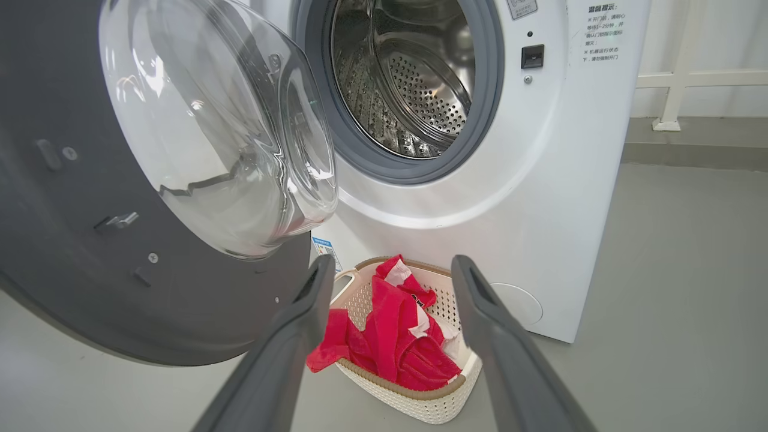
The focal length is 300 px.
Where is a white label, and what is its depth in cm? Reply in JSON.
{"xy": [603, 29], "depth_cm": 26.0}
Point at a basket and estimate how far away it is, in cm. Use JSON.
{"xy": [435, 405], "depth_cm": 41.3}
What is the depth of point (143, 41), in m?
0.202
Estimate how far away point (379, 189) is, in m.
0.562
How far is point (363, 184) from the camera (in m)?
0.578
